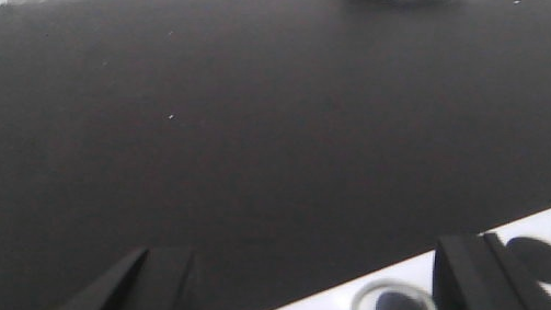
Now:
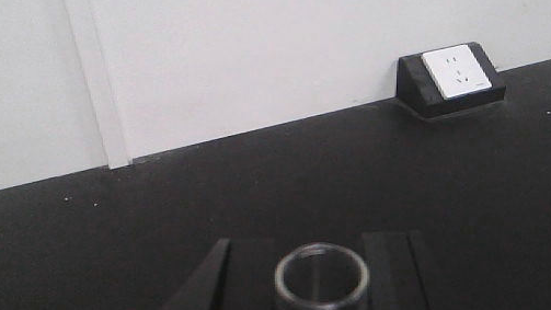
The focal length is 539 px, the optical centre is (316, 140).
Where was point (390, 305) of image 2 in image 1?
on the gripper
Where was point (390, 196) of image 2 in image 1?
[336, 60]
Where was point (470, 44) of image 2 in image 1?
out of view
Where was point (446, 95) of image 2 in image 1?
out of view
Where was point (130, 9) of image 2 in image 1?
out of view
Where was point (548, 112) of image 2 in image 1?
[515, 1]
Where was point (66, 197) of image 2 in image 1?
out of view
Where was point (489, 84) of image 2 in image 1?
out of view
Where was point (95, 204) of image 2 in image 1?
out of view
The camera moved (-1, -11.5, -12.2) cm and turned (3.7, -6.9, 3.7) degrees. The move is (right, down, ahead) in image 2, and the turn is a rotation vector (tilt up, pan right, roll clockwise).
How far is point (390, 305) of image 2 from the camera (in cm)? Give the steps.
Match in image 1: it moves with the camera, so can't triangulate
Estimated depth: about 9.4 cm
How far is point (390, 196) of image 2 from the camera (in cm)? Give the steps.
Match in image 1: (336, 60)
Lens distortion: small
Without the rotation = (336, 60) rotated by (-3.7, 6.9, -3.7) degrees = (397, 91)
Parallax in y = 91 - 196 = -105 px
Pixels from centre = 91 - 140 = -49 px
Depth = (focal length * move down - pixels from centre * move ahead) / parallax = (539 * (-11.5) - (-49) * (-12.2)) / (-105) = (-6198.5 - 597.8) / (-105) = -6796.3 / (-105) = 64.7 cm
